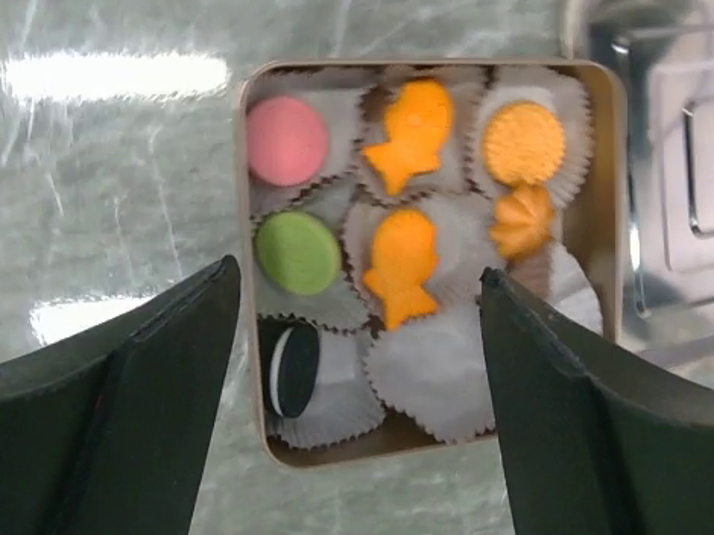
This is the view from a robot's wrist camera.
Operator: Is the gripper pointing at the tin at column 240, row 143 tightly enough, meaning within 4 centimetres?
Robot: No
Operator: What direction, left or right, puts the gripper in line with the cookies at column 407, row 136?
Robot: right
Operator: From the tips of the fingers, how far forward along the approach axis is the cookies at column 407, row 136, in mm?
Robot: 137
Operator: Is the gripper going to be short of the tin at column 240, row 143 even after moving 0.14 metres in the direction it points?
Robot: No
